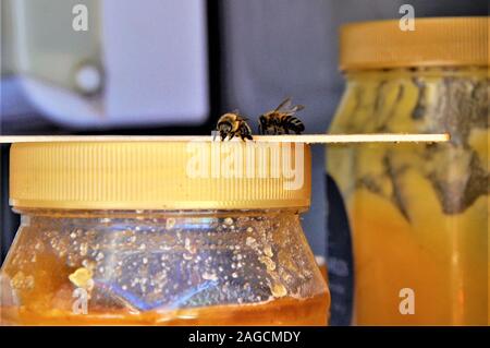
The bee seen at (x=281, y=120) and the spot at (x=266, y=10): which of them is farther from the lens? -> the spot at (x=266, y=10)
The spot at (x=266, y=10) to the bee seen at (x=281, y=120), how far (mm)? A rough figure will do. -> approx. 83 mm
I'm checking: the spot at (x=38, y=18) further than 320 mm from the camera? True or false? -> true
